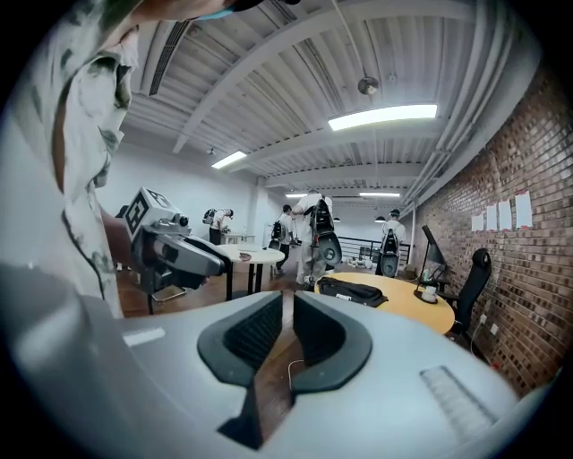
**Question:** Tell me how far it is between the spot at pixel (227, 134) and the bag at (353, 291). Reply in plain English.
**Answer:** Estimated: 3.50 m.

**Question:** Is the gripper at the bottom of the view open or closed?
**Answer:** The gripper is open, with a gap between its two dark jaws.

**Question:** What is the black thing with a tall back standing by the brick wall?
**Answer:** An office chair.

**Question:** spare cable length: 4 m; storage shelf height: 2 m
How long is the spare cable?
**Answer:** 4 m

**Question:** Tell me the distance from the viewpoint to the bag at (353, 291). Reply in plain English.
**Answer:** Roughly 0.73 m.

**Question:** What distance separates the spot at pixel (389, 176) from the camera? Reply in plain English.
**Answer:** Roughly 2.75 m.

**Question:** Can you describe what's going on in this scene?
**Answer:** This is a wide fisheye view of a large indoor room with a white beamed ceiling, a brick wall on the right and several tables. A person in a patterned shirt is close by on the left next to a hand-held gripper device, and several people wearing backpacks are standing further back.

